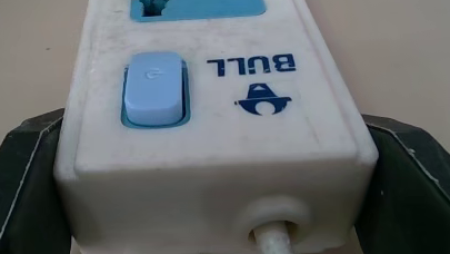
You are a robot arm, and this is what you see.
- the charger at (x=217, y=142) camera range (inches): 2.9
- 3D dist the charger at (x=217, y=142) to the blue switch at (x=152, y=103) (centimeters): 1.3
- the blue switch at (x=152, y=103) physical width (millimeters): 10
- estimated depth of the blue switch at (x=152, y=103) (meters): 0.076
